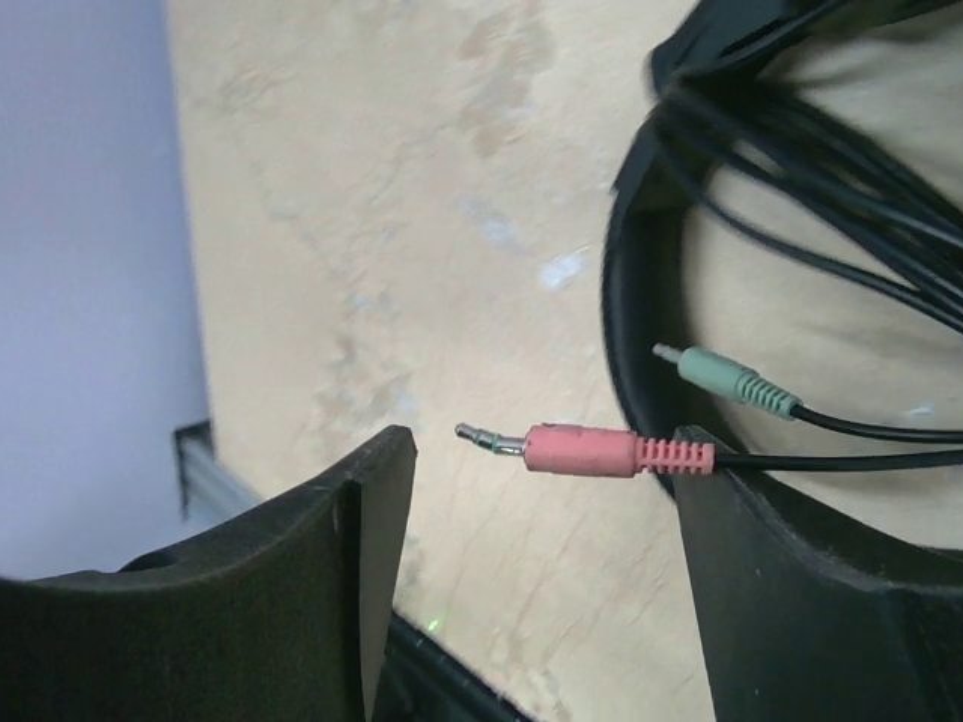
the pink plug @ (566,450) z-depth ... 0.129 metres
side shift to align with the pink plug @ (566,450) ... Right 0.005 metres
